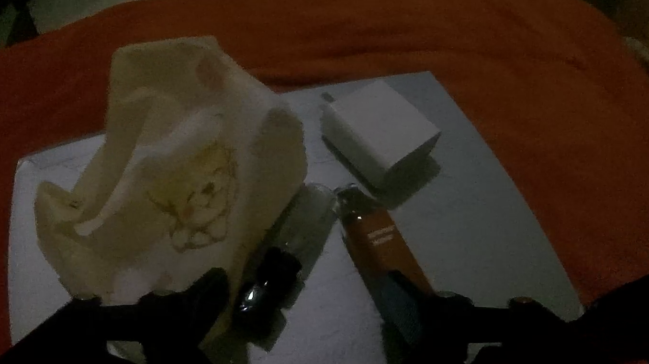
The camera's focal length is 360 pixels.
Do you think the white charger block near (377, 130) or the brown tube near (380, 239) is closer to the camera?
the brown tube
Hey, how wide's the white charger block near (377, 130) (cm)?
~7.3 cm
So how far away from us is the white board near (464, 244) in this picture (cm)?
~20.5 cm
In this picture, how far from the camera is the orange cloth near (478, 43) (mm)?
~377 mm
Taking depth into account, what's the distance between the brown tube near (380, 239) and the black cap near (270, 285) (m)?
~0.059 m
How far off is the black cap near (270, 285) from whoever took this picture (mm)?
~165 mm
